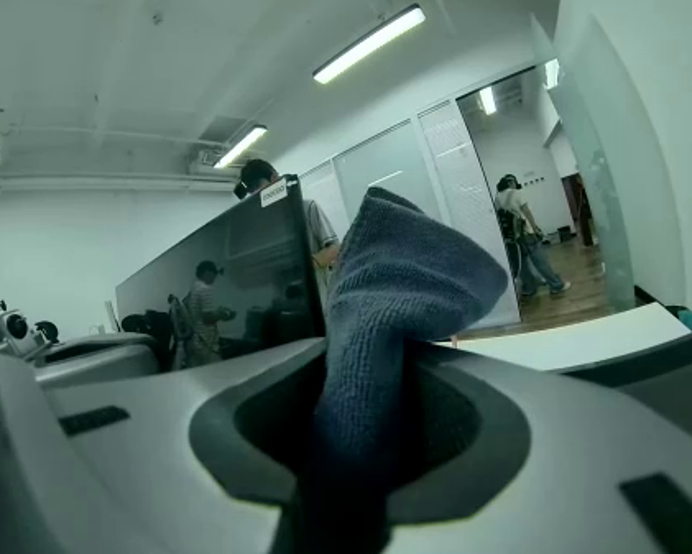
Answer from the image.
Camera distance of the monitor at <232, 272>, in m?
Roughly 0.164 meters.

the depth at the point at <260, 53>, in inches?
I'd say 76.0 inches.

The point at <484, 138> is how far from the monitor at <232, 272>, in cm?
584.8 centimeters

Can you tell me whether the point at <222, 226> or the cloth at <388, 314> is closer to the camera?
The cloth at <388, 314> is nearer.

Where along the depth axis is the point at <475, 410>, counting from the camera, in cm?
Maybe 7.3 centimeters.

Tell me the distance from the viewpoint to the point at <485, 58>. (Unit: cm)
Roughly 162.0 centimeters.

